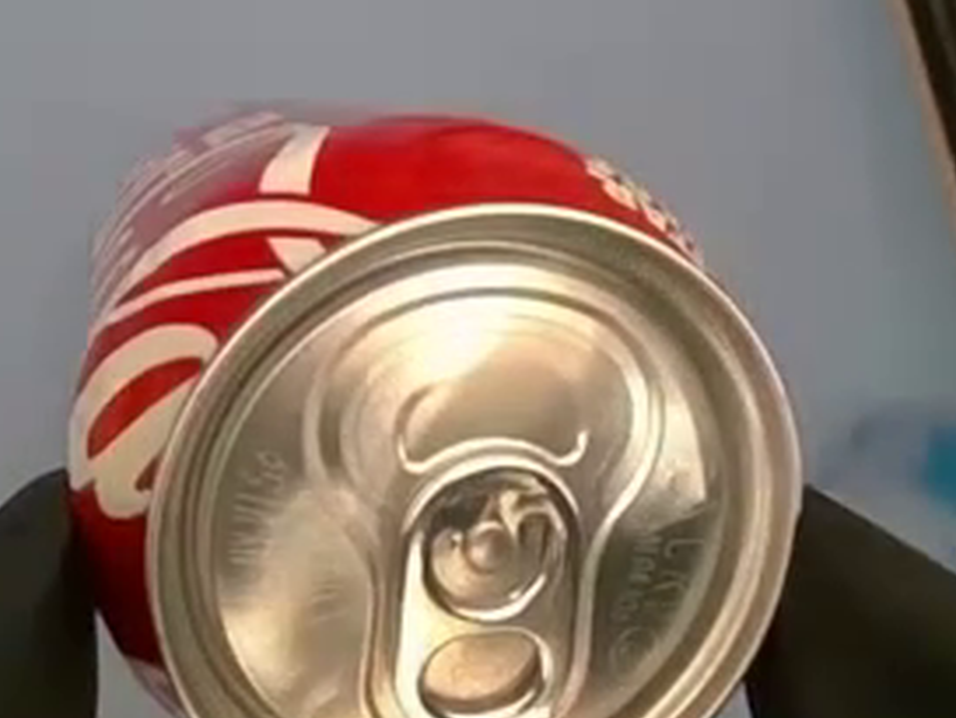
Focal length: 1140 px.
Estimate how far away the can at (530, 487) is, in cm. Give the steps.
Real size ≈ 5.7 cm
Endpoints: (72, 458), (795, 505)
Size in pixels = √((795 - 72)² + (505 - 458)²) = 725 px
Distance = focal length · real size / size in pixels = 1140 · 5.7 / 725 = 9.0 cm
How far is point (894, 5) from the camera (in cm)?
30.7
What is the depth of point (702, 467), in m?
0.087
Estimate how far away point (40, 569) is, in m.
0.082
